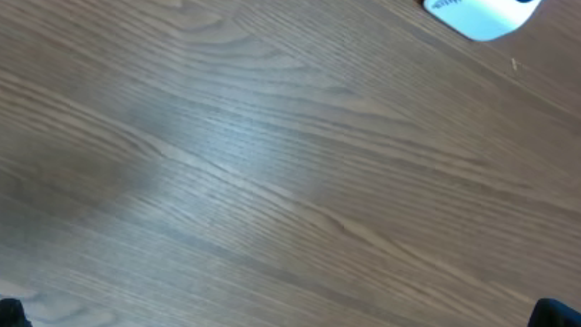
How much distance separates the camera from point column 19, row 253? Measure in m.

0.374 meters

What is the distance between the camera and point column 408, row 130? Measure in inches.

19.6 inches

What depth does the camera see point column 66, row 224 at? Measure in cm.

38.6 centimeters

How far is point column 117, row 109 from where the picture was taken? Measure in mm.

395 millimeters

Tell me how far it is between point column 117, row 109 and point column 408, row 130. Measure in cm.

29.3 centimeters

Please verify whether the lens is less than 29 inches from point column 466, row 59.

yes

